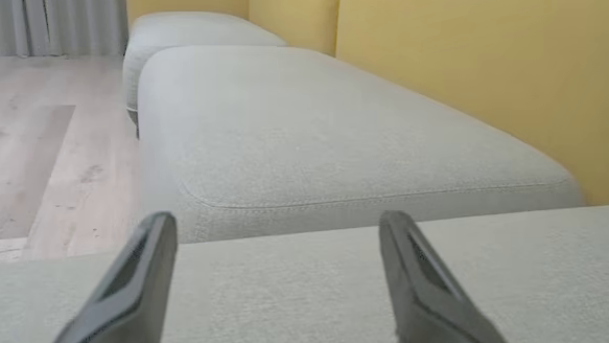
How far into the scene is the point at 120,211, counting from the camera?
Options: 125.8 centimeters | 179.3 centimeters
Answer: 125.8 centimeters
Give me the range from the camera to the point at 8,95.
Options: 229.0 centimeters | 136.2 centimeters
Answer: 229.0 centimeters
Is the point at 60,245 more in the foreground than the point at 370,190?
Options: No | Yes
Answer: No
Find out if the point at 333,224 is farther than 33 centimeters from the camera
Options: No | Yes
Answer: Yes
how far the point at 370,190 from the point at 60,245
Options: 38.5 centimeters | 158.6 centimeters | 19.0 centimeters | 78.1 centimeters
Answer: 78.1 centimeters
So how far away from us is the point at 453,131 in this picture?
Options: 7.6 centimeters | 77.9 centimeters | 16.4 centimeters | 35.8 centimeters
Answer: 77.9 centimeters
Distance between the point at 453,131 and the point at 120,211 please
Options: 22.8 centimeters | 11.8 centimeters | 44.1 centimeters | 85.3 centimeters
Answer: 85.3 centimeters
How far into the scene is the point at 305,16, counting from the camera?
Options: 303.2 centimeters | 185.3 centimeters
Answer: 185.3 centimeters
